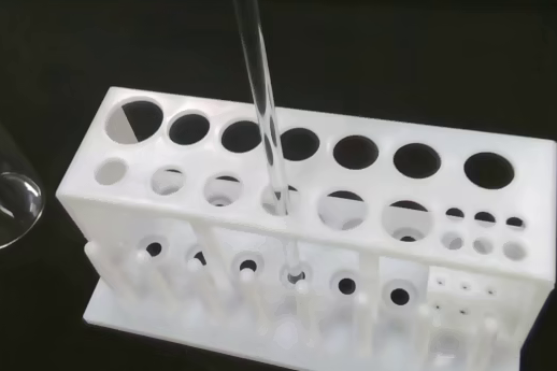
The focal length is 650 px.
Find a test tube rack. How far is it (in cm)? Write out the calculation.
Position in the image: (431, 219)
Edge pixels: (71, 216), (554, 275)
Span in pixels = sqrt((554 - 71)^2 + (275 - 216)^2) = 487 px
Actual span ≈ 22.8 cm
Depth = focal length * actual span / span in pixels = 650 * 22.8 / 487 = 30.4 cm
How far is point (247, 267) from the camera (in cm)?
38.4
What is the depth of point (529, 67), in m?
0.446
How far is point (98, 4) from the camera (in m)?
0.542
